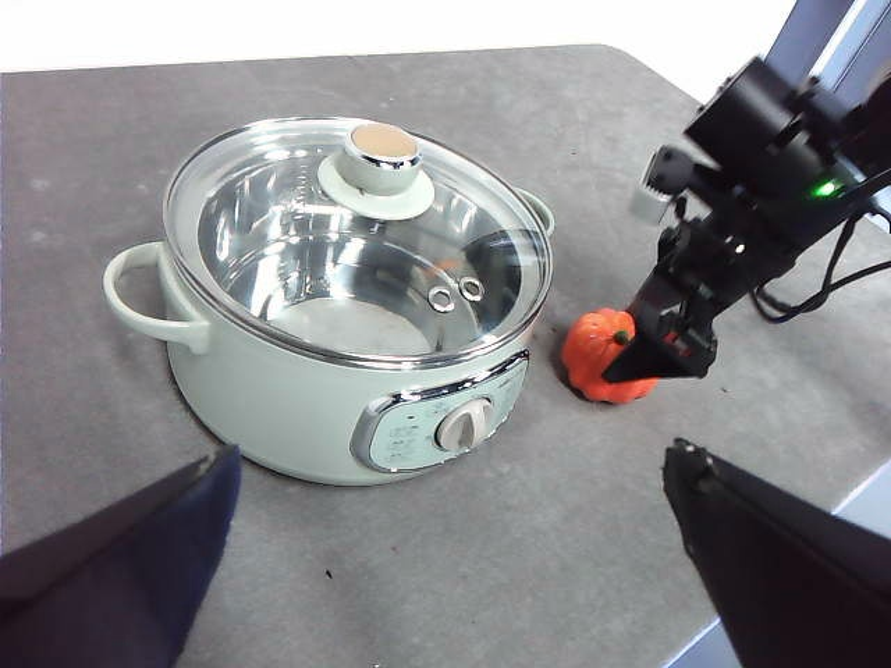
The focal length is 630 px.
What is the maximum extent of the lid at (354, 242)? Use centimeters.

About 23.8 cm.

